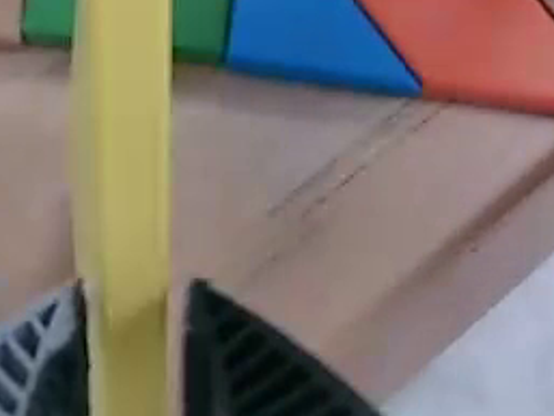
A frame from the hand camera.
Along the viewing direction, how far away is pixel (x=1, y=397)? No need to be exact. 10 cm
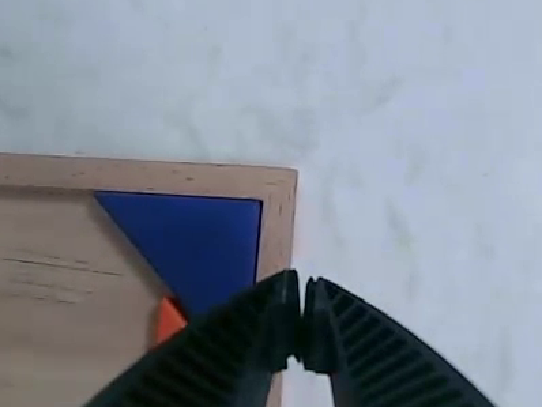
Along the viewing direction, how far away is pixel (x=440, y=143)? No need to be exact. 18 cm
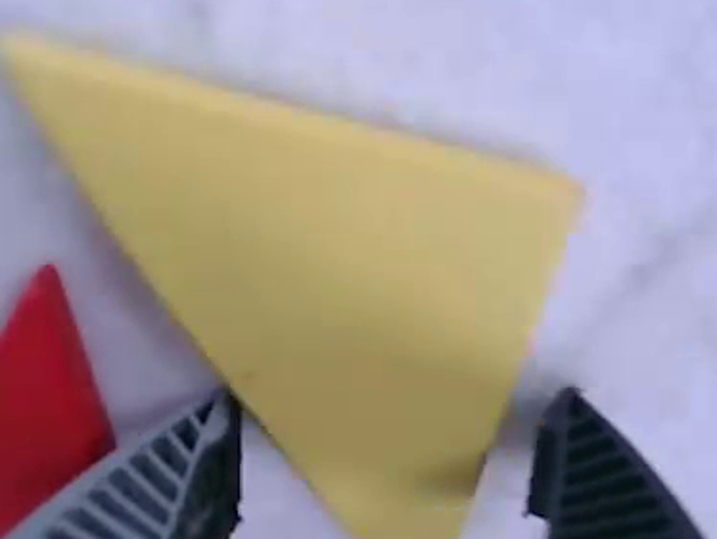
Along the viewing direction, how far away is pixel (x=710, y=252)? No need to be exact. 11 cm
